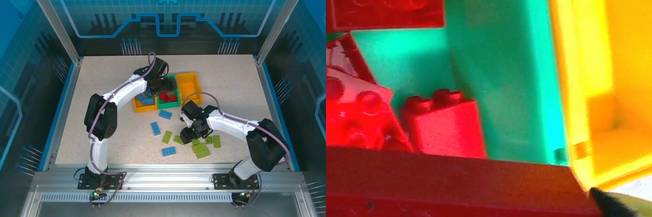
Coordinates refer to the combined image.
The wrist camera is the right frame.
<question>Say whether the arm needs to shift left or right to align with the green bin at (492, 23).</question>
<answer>In this image, the green bin at (492, 23) sits on the gripper's right.</answer>
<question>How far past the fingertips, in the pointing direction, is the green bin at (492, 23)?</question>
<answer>The fingertips would draw even with the green bin at (492, 23) after a forward move of 81 mm.</answer>
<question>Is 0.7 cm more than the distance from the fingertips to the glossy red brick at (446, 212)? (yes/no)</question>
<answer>No</answer>
